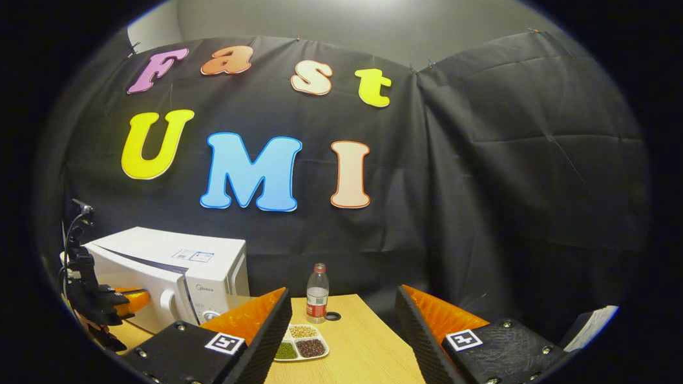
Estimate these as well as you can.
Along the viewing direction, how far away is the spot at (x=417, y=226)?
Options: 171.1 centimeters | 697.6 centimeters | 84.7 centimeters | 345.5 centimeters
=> 84.7 centimeters
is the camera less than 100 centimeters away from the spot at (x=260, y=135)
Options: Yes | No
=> Yes
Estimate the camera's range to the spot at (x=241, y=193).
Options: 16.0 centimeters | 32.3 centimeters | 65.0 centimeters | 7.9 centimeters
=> 65.0 centimeters
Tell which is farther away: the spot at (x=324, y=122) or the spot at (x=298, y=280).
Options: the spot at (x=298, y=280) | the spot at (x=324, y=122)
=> the spot at (x=324, y=122)
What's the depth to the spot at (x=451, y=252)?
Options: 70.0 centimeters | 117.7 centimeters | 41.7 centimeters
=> 70.0 centimeters
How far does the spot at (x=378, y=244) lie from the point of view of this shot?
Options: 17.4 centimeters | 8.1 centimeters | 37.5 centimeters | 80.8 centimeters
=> 80.8 centimeters
